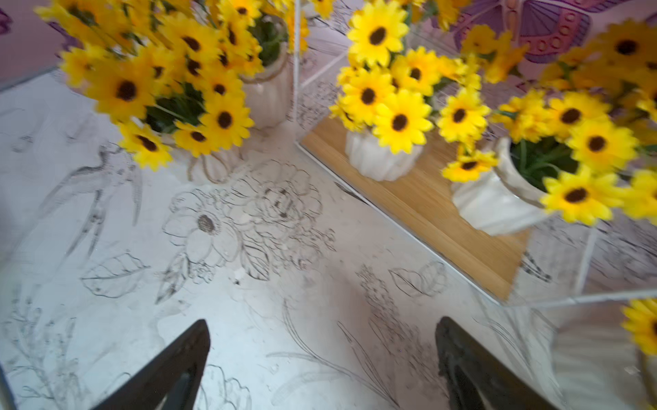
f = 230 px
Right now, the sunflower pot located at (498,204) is 229 millimetres from the gripper tips.
